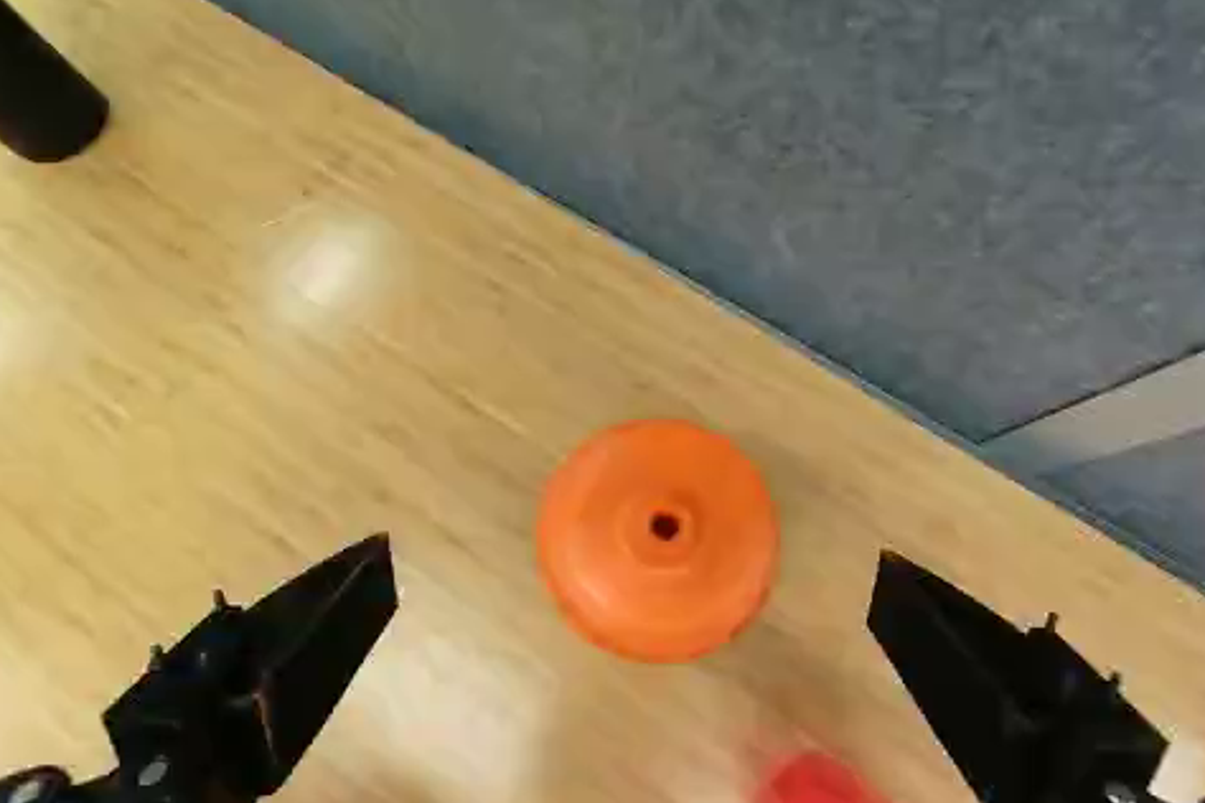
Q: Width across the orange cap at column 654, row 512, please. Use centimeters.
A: roughly 6.7 centimeters
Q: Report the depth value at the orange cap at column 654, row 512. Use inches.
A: It's 6.2 inches away.
